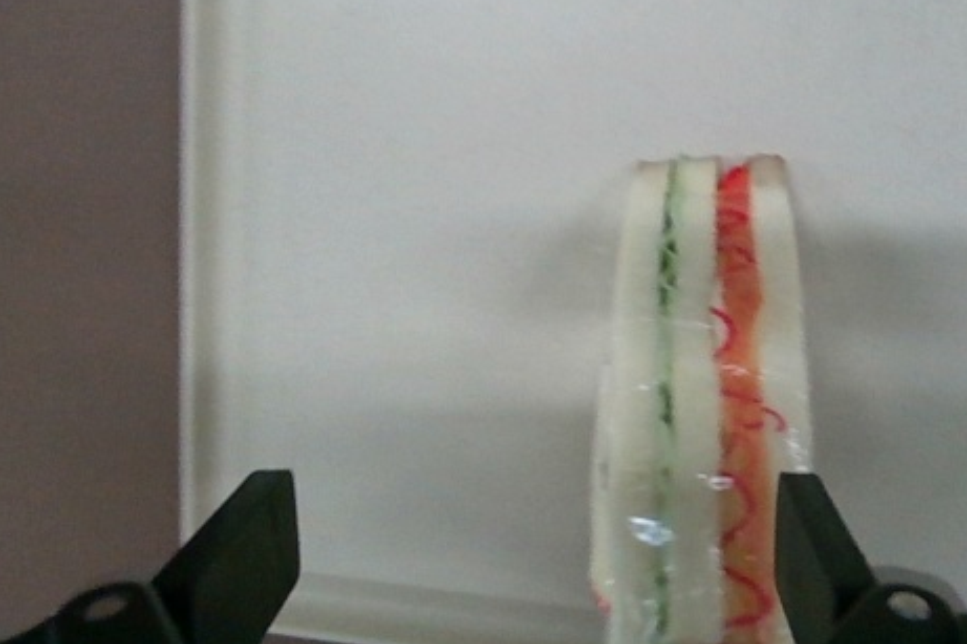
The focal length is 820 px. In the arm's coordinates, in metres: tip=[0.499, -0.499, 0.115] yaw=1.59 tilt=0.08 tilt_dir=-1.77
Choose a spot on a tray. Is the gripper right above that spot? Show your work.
Tray: at (412, 238)
Spot straight below the gripper: (590, 332)
Offset right in the picture ≈ -0.059 m
Offset up in the picture ≈ 0.031 m
Picture right, in the arm's axes = (cos(yaw), sin(yaw)) = (cos(1.59), sin(1.59)) = (-0.019, 1.000)
Picture up, in the arm's axes = (-sin(yaw), cos(yaw)) = (-1.000, -0.019)
Move = offset right × picture right + offset up × picture up = -0.059 × (-0.019, 1.000) + 0.031 × (-1.000, -0.019) = (-0.030, -0.060) m
Goal = tip + move = (0.499, -0.499) + (-0.030, -0.060) = (0.469, -0.559) m
Distance to move = √((-0.030)² + (-0.060)²) = 0.067 m
Lined up (within 0.02 m)? 0.067 ≥ 0.02, so no
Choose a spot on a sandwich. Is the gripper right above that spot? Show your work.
Sandwich: at (701, 426)
Spot straight below the gripper: (590, 332)
Offset right in the picture ≈ 0.034 m
Offset up in the picture ≈ -0.004 m
Picture right, in the arm's axes = (cos(yaw), sin(yaw)) = (cos(1.59), sin(1.59)) = (-0.019, 1.000)
Picture up, in the arm's axes = (-sin(yaw), cos(yaw)) = (-1.000, -0.019)
Move = offset right × picture right + offset up × picture up = 0.034 × (-0.019, 1.000) + (-0.004) × (-1.000, -0.019) = (0.003, 0.034) m
Goal = tip + move = (0.499, -0.499) + (0.003, 0.034) = (0.502, -0.465) m
Distance to move = √(0.003² + 0.034²) = 0.034 m
Lined up (within 0.02 m)? 0.034 ≥ 0.02, so no
